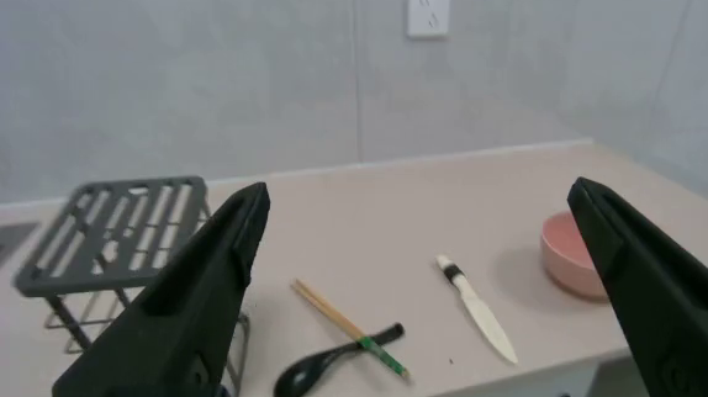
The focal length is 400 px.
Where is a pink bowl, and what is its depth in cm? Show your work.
Location: (569, 264)
Edges: (549, 218), (583, 297)
Span in pixels = √((583 - 549)² + (297 - 218)²) = 86 px
True span ≈ 12.2 cm
Distance from the camera = focal length · true span / span in pixels = 400 · 12.2 / 86 = 56.7 cm
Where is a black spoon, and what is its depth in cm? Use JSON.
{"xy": [297, 380], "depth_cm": 42.3}
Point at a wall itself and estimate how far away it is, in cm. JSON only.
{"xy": [226, 84], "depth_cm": 77.5}
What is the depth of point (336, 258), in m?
0.637
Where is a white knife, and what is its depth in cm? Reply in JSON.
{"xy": [481, 312], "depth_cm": 52.1}
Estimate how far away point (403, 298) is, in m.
0.557
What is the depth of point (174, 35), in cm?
70.4
